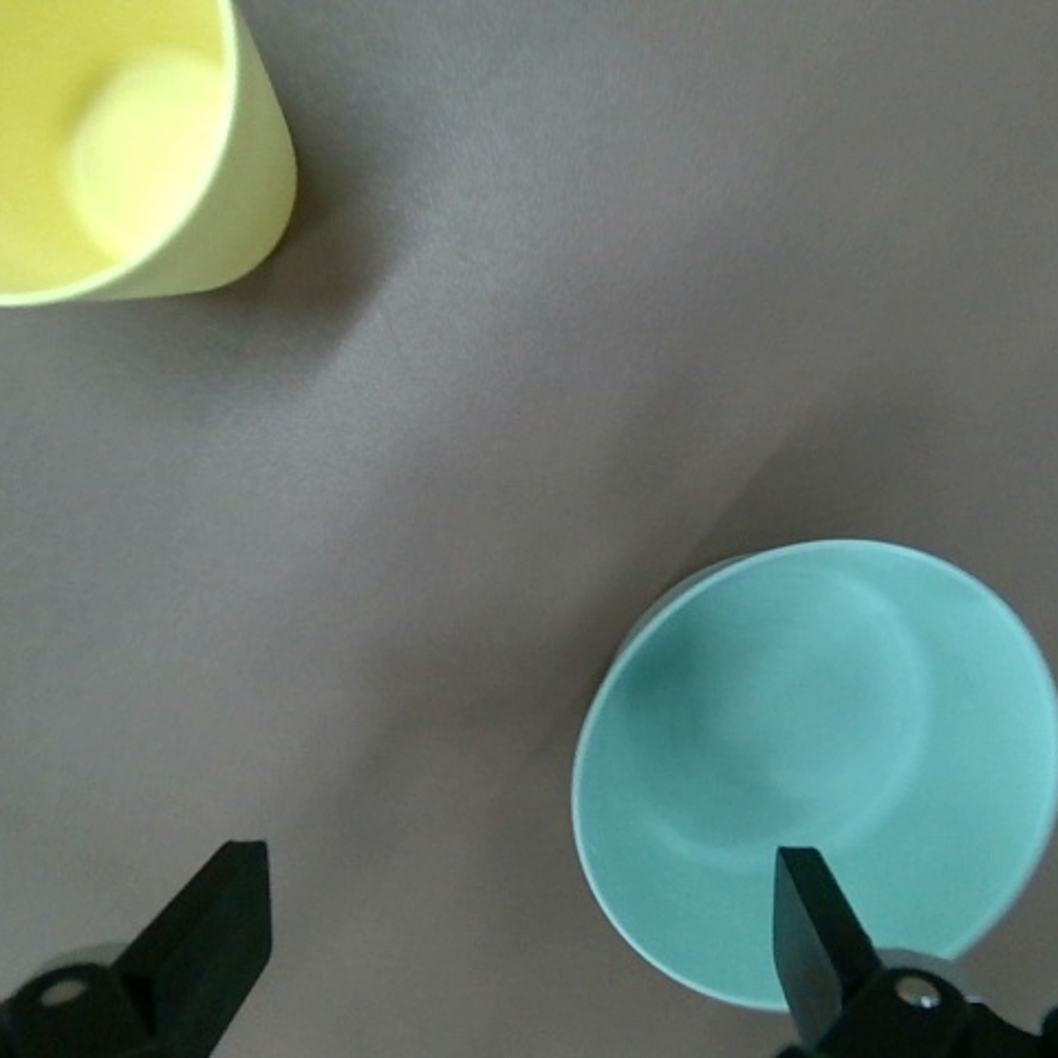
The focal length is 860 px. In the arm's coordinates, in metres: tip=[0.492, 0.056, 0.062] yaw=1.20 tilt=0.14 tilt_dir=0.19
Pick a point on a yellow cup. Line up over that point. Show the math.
Yellow cup: pixel (71, 148)
Going straight down, the gripper lands at: (522, 713)
Error right in the image ≈ -0.098 m
Error up in the image ≈ 0.144 m
Image right, in the arm's axes = (cos(yaw), sin(yaw)) = (cos(1.20), sin(1.20)) = (0.362, 0.932)
Image up, in the arm's axes = (-sin(yaw), cos(yaw)) = (-0.932, 0.362)
Move = error right × image right + error up × image up = -0.098 × (0.362, 0.932) + 0.144 × (-0.932, 0.362) = (-0.170, -0.039) m
Goal = tip + move = (0.492, 0.056) + (-0.170, -0.039) = (0.322, 0.017) m
Distance to move = √((-0.170)² + (-0.039)²) = 0.174 m
Lined up before the move (within 0.02 m)? 0.174 ≥ 0.02, so no
